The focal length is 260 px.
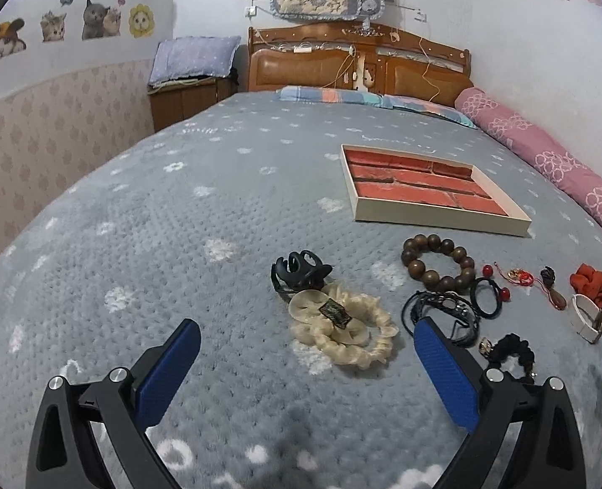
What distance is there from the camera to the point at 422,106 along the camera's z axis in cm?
135.3

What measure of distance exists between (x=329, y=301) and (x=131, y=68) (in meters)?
2.04

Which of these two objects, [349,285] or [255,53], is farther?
[255,53]

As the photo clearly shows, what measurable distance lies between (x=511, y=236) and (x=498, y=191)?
0.13 meters

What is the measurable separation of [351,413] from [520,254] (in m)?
0.35

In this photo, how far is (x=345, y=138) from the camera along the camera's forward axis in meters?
0.68

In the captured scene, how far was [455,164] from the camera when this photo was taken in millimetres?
501

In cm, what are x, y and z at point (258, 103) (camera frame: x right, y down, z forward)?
(-22.7, -74.6, 121.4)

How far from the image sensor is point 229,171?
1.511ft

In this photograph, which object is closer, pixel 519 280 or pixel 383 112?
pixel 519 280

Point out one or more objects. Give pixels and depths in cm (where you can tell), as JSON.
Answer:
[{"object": "shallow tray", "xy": [439, 222], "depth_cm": 33.1}, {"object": "wooden nightstand", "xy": [188, 99], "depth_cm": 152.3}, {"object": "cream braided scrunchie", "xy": [343, 329], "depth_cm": 19.8}, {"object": "brown bead bracelet", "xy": [438, 261]}, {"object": "black scrunchie", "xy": [511, 352], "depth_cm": 16.3}]

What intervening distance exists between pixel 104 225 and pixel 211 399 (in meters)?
0.32

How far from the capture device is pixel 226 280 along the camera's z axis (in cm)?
24.6

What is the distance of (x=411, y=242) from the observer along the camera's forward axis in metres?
0.28

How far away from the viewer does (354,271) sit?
0.874ft

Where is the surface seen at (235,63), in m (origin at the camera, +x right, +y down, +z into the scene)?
(-0.522, -1.431, 1.631)

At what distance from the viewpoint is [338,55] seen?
4.997 ft

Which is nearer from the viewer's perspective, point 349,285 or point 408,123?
point 349,285
